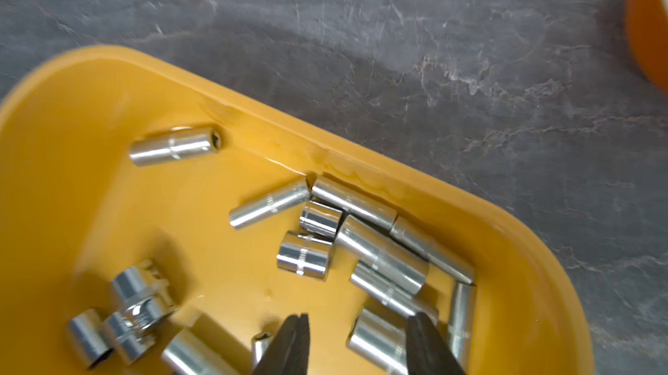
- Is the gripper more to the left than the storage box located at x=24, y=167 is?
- No
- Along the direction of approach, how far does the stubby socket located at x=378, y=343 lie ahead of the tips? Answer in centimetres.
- About 2.9 centimetres
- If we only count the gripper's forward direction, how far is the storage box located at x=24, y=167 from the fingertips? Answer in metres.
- About 0.059 metres
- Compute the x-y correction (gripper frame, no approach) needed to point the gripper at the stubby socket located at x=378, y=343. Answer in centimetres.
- Right 1.0 centimetres, down 5.0 centimetres
